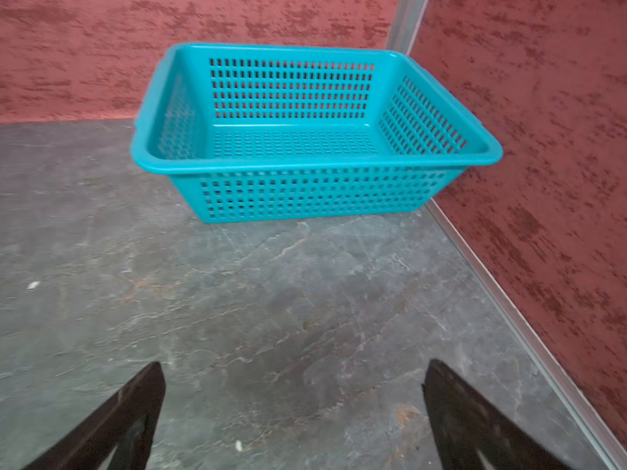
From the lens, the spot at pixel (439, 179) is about 29.7 cm away.
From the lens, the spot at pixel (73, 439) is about 5.9 cm away.
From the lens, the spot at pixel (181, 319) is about 23.2 cm away.
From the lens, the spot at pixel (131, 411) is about 7.4 cm away.
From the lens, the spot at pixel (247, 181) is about 24.0 cm away.
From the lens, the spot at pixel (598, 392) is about 29.6 cm away.
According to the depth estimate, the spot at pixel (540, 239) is 32.4 cm from the camera.
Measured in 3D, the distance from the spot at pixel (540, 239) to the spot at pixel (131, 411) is 39.8 cm.
